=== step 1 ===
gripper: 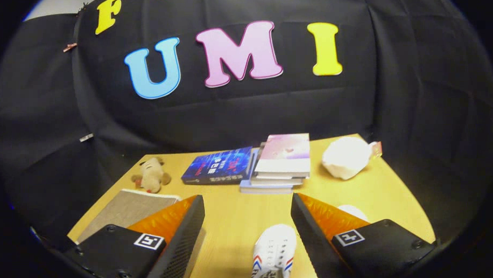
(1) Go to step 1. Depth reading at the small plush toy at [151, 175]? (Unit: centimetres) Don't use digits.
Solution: sixty-three centimetres
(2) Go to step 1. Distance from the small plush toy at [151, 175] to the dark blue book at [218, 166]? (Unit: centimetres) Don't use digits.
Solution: twenty-nine centimetres
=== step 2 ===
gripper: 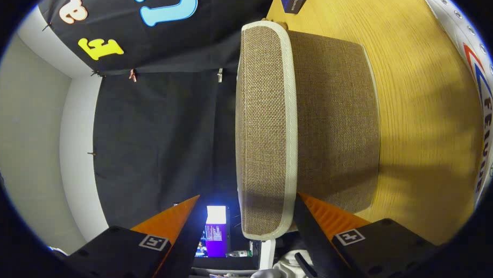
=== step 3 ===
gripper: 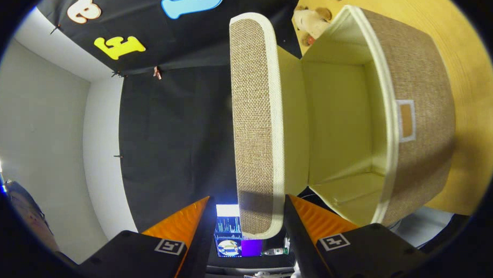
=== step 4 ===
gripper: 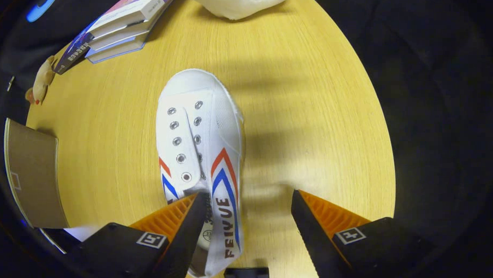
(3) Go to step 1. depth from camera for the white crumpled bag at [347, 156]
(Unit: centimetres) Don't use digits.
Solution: forty-seven centimetres
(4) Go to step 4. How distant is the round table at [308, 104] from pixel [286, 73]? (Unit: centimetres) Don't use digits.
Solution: six centimetres
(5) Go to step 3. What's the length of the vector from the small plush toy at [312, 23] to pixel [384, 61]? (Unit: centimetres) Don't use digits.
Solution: forty-eight centimetres
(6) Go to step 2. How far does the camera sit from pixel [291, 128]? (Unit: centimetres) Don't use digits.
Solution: twelve centimetres
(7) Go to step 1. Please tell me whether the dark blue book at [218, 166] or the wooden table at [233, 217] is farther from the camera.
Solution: the dark blue book
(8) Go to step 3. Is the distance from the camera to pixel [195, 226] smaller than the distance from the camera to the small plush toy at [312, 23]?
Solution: yes
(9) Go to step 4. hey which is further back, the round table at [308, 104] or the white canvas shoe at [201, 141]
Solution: the round table
